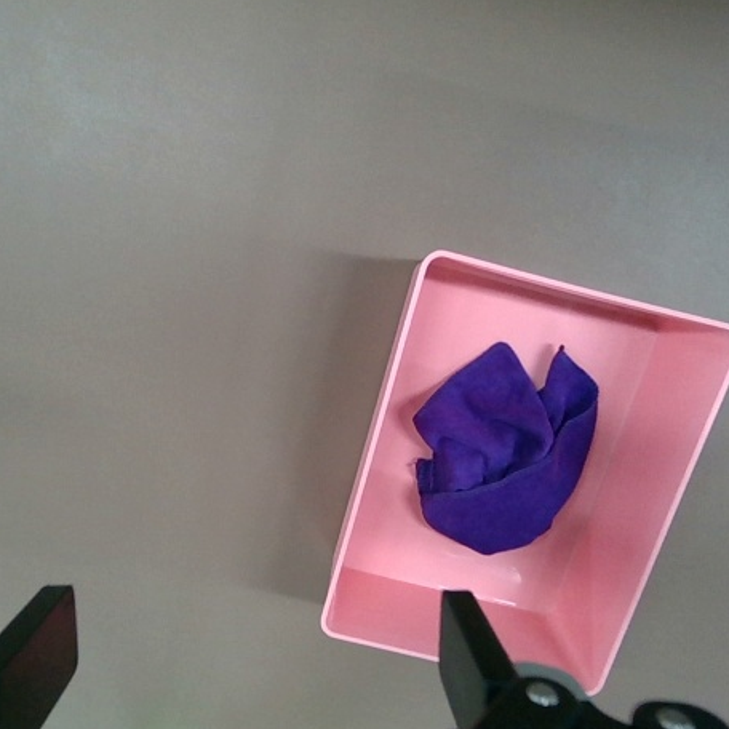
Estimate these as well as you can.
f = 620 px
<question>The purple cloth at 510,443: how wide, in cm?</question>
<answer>Around 14.4 centimeters</answer>
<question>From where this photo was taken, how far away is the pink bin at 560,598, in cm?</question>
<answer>Around 60.0 centimeters</answer>
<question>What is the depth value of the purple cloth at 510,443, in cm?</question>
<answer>Around 54.3 centimeters</answer>
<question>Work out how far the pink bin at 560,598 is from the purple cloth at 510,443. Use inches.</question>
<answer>Around 7.1 inches</answer>
